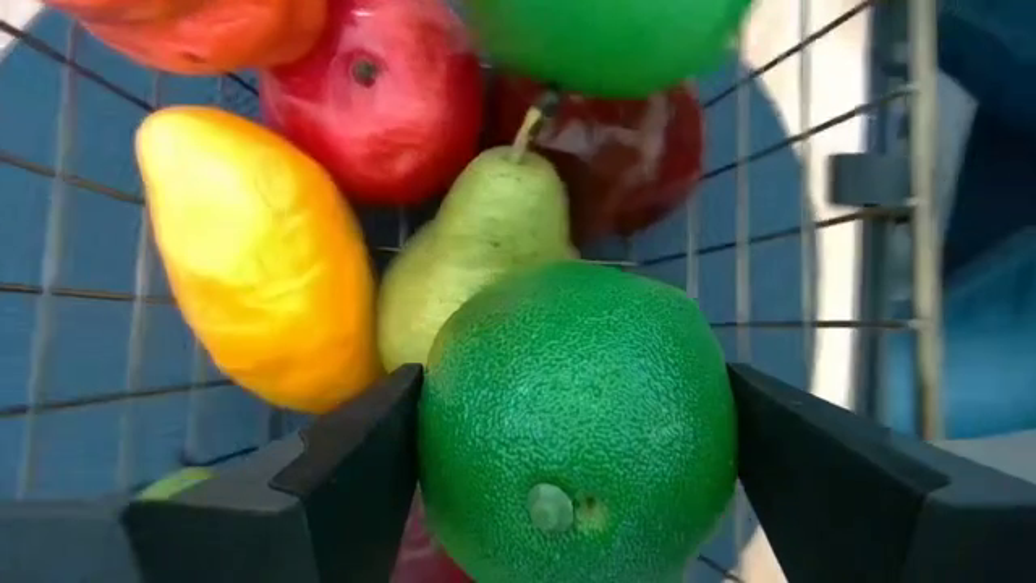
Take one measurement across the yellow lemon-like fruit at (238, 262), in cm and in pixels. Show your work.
True size: about 5.8 cm
Endpoints: (170, 287), (356, 219)
Size in pixels = sqrt((356 - 170)^2 + (287 - 219)^2) = 198 px
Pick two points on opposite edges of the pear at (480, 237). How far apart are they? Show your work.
True size: about 7.4 cm
Endpoints: (377, 310), (561, 181)
Size in pixels = sqrt((561 - 377)^2 + (310 - 181)^2) = 225 px
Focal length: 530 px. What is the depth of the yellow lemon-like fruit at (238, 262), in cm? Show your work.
Depth = focal length * true size / size in pixels = 530 * 5.8 / 198 = 15.5 cm
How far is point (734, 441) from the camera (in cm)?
8.9
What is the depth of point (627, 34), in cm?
12.4
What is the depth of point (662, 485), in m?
0.081
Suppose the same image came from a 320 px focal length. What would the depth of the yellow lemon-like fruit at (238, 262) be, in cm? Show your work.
Depth = focal length * true size / size in pixels = 320 * 5.8 / 198 = 9.4 cm
